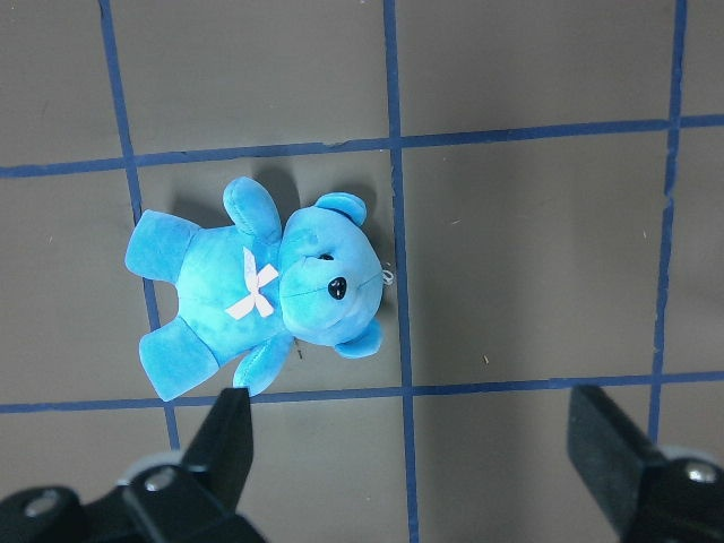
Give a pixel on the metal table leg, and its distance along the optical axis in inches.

Can't see any metal table leg

Distance of the blue teddy at pixel column 261, row 283 from the lens?

16.8 in

